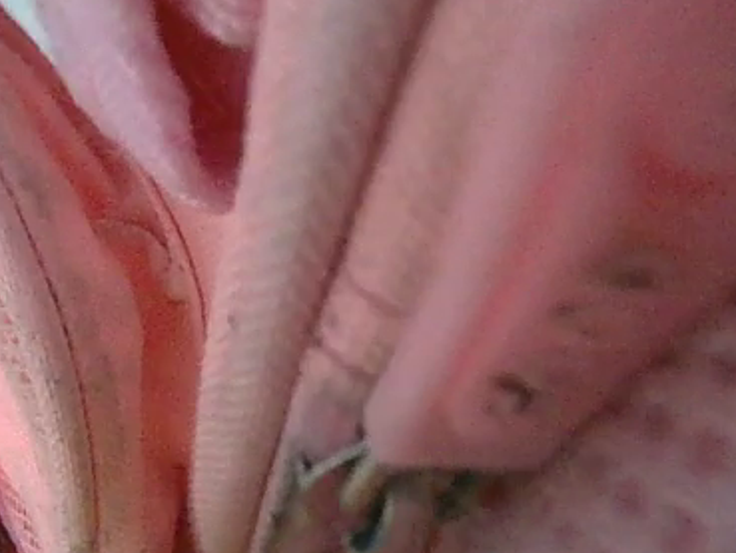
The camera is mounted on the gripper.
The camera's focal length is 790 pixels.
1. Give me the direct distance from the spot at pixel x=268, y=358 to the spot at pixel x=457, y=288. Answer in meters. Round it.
roughly 0.02m
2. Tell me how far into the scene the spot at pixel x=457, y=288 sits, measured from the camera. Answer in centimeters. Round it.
roughly 6cm
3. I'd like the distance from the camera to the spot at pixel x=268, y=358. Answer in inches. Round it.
roughly 3in
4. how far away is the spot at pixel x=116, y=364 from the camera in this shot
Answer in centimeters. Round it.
roughly 12cm
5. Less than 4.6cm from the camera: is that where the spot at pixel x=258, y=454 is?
nope
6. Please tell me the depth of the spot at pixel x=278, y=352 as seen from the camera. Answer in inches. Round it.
roughly 3in
